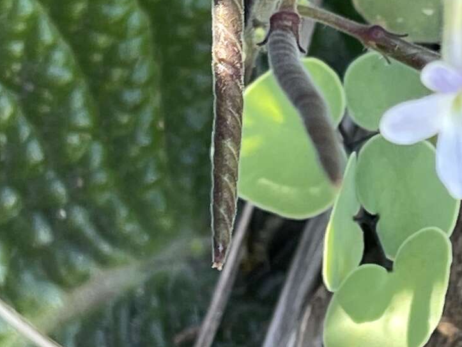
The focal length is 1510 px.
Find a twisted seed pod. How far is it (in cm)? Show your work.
Position in the image: (303, 91)
Opposite edges: (273, 13), (339, 182)
Apparent size = √((339 − 273)² + (182 − 13)²) = 181 px
Physical size ≈ 1.3 cm
Distance = focal length × physical size / apparent size = 1510 × 1.3 / 181 = 10.8 cm
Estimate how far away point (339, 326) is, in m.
0.139
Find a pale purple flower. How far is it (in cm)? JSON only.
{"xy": [461, 100], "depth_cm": 10.5}
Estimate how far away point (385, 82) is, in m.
0.145
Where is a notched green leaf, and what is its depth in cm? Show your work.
Position in the image: (285, 147)
Opposite edges: (280, 215), (308, 57)
Apparent size = √((308 − 280)² + (215 − 57)²) = 160 px
Physical size ≈ 1.5 cm
Distance = focal length × physical size / apparent size = 1510 × 1.5 / 160 = 14.2 cm
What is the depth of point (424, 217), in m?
0.140
